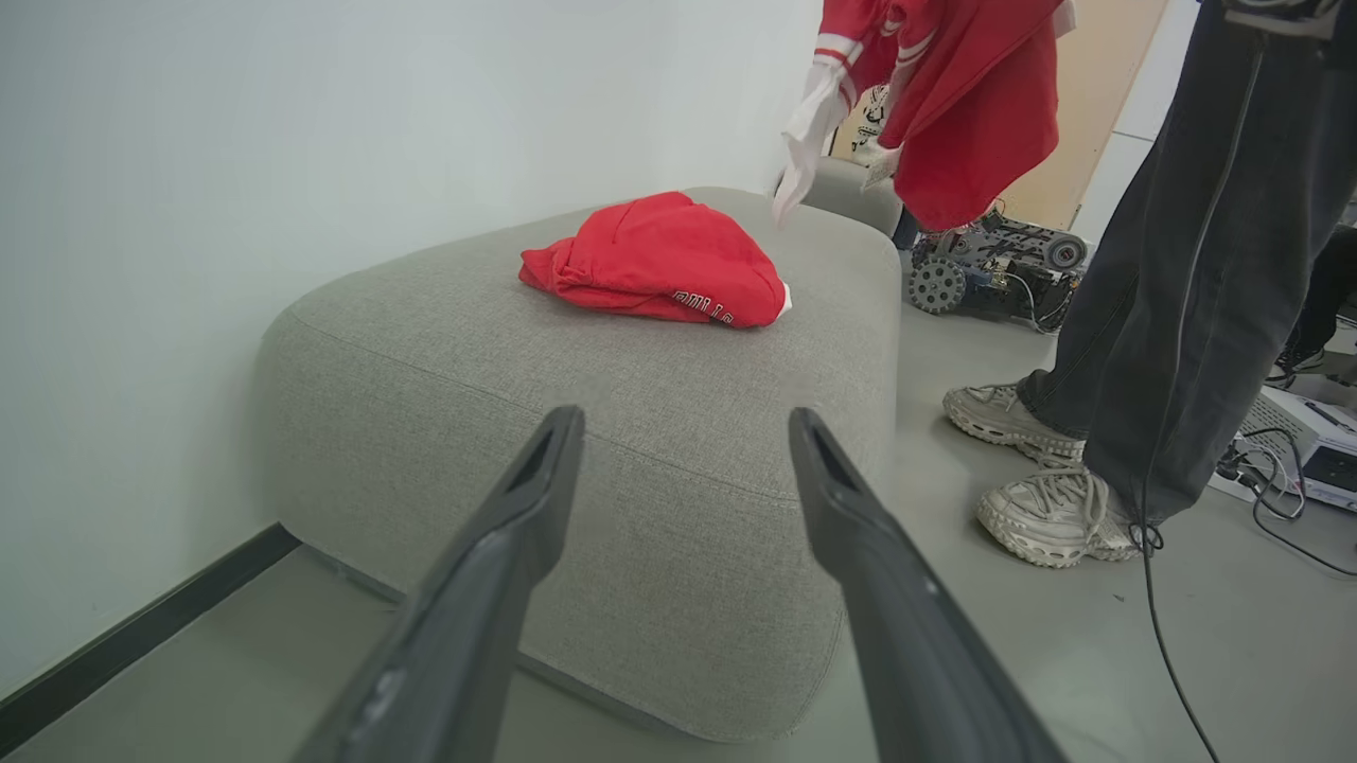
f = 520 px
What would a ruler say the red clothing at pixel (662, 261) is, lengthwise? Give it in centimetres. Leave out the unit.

20.7

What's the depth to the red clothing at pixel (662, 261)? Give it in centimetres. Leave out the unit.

43.9

